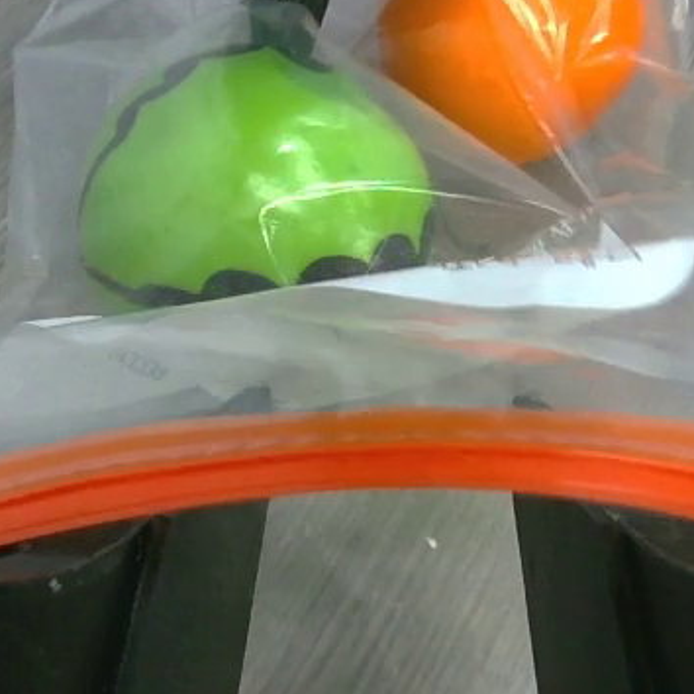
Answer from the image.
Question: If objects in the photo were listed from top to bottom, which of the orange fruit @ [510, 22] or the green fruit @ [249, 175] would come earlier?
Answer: the orange fruit

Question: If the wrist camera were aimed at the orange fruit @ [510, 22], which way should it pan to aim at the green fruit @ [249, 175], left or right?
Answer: left

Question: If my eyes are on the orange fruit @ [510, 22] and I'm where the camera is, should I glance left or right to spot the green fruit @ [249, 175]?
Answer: left

